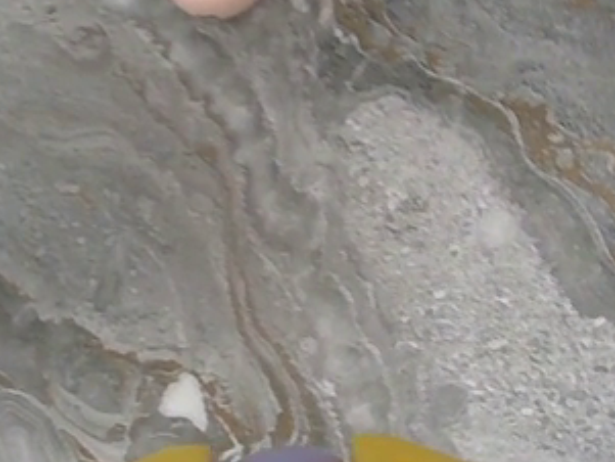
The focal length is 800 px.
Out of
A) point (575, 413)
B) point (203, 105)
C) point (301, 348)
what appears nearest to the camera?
point (575, 413)

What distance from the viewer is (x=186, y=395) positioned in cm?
29.1

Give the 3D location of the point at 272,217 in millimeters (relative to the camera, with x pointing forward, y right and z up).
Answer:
(284, -13, 5)

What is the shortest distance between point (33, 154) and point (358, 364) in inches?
6.98

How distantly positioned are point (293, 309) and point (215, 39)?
0.362 feet

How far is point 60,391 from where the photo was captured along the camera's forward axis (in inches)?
12.56

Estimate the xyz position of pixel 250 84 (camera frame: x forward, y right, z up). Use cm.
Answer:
(29.6, -2.2, 5.5)

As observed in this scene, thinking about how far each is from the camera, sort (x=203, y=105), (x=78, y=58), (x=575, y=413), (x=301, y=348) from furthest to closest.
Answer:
(x=78, y=58)
(x=203, y=105)
(x=301, y=348)
(x=575, y=413)

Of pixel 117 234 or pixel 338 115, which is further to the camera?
pixel 117 234

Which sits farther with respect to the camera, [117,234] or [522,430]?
[117,234]

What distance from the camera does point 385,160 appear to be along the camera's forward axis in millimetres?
267

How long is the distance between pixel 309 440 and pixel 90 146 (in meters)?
0.152

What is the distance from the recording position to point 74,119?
0.336 meters

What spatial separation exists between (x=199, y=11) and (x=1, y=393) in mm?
179

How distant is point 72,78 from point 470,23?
0.176m

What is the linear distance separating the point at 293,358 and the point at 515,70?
0.390 ft

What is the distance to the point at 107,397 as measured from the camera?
0.307m

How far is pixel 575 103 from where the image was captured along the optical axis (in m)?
0.241

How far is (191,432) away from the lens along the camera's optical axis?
28.8 centimetres

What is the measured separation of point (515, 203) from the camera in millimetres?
245

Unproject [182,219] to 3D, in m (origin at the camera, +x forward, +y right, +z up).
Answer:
(0.303, -0.048, 0.005)

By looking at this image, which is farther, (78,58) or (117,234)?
(78,58)

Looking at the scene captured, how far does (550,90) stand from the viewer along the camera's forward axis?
0.245 meters
